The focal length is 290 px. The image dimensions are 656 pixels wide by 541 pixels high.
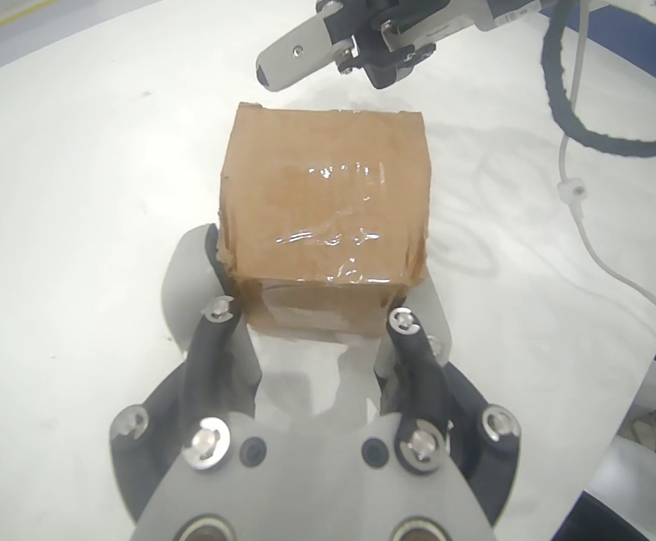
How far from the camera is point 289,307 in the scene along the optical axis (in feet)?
0.377

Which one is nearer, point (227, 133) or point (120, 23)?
point (227, 133)

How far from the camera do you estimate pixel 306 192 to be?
100mm

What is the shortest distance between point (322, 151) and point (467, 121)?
20.4 centimetres

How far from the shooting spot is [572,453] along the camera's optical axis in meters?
0.145

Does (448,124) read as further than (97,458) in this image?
Yes

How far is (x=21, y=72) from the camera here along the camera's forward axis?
0.840 feet

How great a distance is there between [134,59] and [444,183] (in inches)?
13.10

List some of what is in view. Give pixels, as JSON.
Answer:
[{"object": "white cable", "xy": [575, 188]}]

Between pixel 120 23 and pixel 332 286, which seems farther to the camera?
pixel 120 23

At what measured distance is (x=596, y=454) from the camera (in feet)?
0.475

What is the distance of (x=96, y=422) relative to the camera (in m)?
0.140

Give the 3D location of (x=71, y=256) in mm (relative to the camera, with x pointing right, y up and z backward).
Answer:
(-169, 9, -178)

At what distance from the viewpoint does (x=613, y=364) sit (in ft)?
0.539

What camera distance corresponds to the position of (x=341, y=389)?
15.2 centimetres

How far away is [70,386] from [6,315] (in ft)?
0.229

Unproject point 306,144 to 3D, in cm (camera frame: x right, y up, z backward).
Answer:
(-0.8, 4.7, -10.4)

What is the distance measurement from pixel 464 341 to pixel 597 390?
78mm
